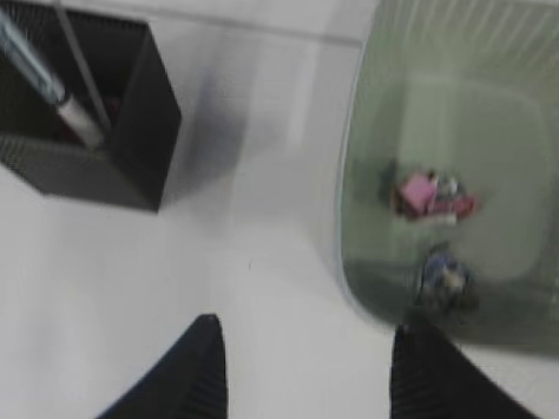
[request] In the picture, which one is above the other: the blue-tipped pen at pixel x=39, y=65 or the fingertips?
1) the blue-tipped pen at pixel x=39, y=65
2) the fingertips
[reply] 1) the blue-tipped pen at pixel x=39, y=65
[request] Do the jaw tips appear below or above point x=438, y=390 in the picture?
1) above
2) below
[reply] 1) above
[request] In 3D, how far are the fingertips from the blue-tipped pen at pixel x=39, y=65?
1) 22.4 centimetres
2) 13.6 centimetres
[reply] 1) 22.4 centimetres
